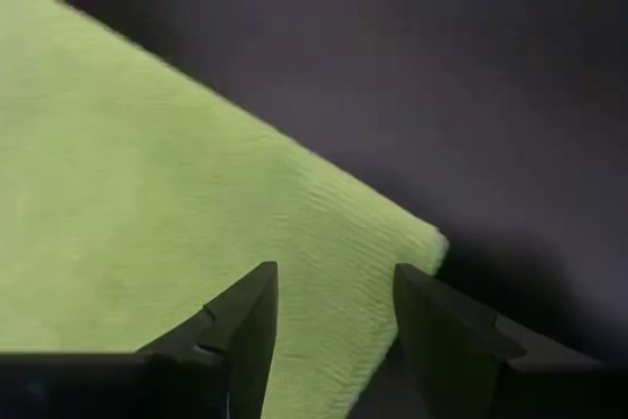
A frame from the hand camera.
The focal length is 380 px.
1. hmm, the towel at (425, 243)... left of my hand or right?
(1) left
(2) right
(2)
